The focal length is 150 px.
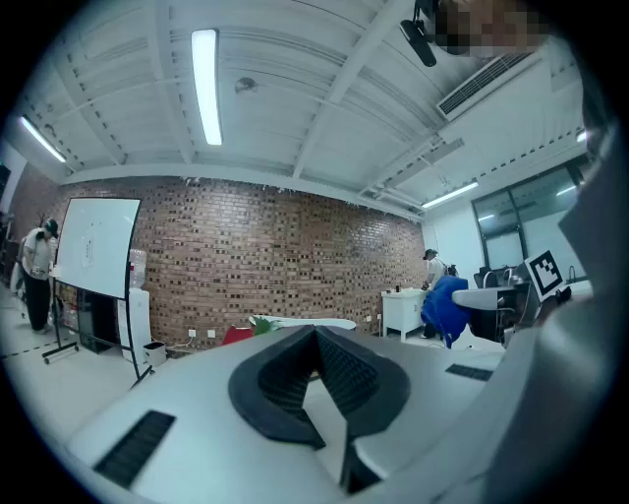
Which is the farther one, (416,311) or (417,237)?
(417,237)

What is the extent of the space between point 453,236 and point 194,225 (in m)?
5.603

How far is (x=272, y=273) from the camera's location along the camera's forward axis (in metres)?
2.170

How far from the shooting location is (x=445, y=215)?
11.070 ft

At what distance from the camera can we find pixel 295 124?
1809 mm

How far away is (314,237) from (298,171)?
4.121ft

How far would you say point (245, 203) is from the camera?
87.73 inches

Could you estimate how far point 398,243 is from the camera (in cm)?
345.9

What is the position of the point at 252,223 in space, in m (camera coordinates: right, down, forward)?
(-0.984, -0.388, 2.203)

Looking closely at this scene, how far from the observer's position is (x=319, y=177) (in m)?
3.033

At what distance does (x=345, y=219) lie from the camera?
2.921 meters

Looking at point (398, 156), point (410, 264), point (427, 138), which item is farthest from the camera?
point (410, 264)

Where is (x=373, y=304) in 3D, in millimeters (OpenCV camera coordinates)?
(1171, 1124, 2822)

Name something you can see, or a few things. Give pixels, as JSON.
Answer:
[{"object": "whiteboard", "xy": [96, 247]}]

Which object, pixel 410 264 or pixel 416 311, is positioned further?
pixel 410 264

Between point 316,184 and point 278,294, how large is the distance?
2.149 metres

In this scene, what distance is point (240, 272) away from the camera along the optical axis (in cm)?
199.5

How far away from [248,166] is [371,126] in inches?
86.80
